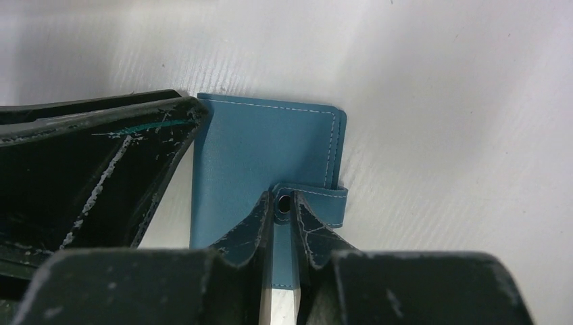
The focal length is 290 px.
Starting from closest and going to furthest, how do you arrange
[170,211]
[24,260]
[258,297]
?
[258,297], [24,260], [170,211]

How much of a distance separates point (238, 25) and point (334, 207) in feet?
0.359

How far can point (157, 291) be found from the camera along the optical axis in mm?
31

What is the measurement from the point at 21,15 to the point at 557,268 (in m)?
0.330

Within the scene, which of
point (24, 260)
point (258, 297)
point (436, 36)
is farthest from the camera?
point (436, 36)

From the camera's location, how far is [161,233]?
0.175 meters

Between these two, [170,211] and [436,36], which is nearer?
[436,36]

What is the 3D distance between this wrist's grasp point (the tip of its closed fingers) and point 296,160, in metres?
0.022

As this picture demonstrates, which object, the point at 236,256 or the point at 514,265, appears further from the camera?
the point at 514,265

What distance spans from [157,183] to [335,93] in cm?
9.9

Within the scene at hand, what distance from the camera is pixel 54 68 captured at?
6.22 inches

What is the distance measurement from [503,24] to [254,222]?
15.8 centimetres

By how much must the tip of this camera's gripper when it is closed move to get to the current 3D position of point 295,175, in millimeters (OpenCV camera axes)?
(7, -10, 12)

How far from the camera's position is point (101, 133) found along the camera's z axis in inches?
4.23

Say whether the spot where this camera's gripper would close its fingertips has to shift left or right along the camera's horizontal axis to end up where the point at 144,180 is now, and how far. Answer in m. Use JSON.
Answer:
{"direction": "left", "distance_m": 0.057}

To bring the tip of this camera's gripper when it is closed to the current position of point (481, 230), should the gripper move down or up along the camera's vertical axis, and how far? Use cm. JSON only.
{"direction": "down", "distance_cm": 2.2}

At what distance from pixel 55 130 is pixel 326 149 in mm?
117

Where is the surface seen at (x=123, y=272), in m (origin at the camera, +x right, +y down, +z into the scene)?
(-0.018, 0.012, 0.032)

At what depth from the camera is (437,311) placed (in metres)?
0.030

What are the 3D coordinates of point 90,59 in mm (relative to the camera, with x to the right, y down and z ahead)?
(-105, -56, 156)

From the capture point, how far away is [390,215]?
16.8 cm

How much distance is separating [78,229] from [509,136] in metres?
0.208

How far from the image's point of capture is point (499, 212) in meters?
0.166

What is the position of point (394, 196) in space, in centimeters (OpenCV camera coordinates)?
(6.2, 1.9, 16.6)

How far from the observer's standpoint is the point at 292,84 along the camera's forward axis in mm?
156

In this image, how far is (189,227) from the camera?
0.569ft

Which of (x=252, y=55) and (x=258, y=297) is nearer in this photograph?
(x=258, y=297)
